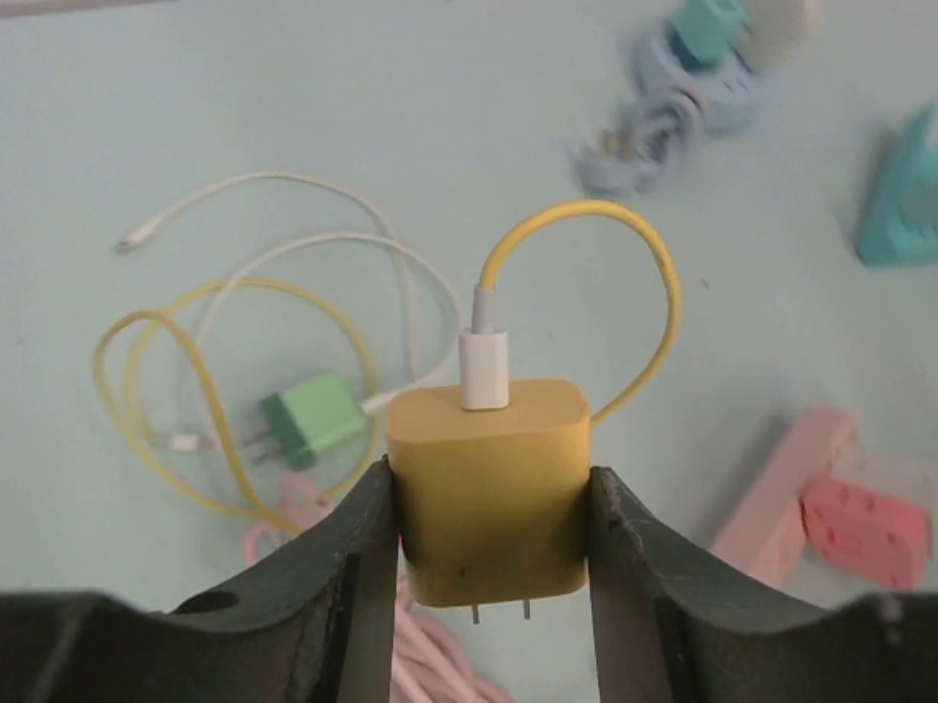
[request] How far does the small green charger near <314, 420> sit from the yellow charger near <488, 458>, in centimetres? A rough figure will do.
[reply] 23 centimetres.
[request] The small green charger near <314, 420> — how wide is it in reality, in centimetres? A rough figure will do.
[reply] 5 centimetres.
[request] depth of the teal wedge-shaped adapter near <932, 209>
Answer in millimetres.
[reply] 428 millimetres.
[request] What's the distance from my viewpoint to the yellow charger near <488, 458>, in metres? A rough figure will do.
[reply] 0.13 metres.
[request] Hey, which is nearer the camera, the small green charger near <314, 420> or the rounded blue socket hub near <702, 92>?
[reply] The small green charger.
